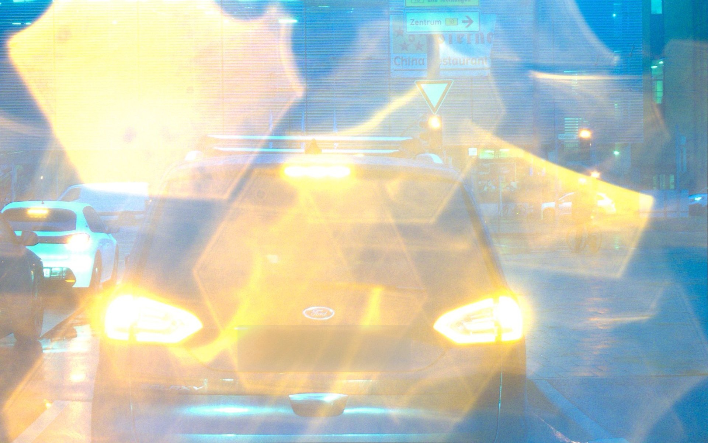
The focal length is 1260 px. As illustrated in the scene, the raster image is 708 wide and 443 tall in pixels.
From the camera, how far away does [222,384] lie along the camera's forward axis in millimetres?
4671

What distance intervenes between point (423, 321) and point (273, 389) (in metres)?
0.61

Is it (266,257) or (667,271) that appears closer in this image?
(266,257)

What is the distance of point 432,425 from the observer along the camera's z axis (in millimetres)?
4654

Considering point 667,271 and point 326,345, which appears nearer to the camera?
point 326,345

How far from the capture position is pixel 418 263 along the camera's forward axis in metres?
4.69

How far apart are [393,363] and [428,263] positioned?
390mm

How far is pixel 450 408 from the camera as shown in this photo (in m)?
4.78

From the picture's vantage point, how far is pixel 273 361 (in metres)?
4.63

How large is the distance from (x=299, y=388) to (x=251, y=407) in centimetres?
19

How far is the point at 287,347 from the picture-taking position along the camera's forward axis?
15.6 feet

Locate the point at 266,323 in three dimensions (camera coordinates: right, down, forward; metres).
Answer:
(-0.32, 0.39, 4.71)

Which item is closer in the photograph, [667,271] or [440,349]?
[440,349]

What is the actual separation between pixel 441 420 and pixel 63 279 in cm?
1379

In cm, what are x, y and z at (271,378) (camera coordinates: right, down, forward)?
(-30, 59, 465)

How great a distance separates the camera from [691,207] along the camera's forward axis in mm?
62478

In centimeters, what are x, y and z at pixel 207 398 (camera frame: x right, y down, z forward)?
(-53, 66, 466)

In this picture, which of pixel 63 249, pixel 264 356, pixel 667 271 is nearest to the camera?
pixel 264 356

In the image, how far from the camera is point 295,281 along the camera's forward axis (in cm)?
475

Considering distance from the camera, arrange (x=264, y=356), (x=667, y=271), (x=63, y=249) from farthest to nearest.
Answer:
(x=667, y=271) > (x=63, y=249) > (x=264, y=356)

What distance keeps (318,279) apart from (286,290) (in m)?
0.13

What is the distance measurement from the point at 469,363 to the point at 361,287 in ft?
1.61

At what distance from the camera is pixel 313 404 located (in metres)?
4.70
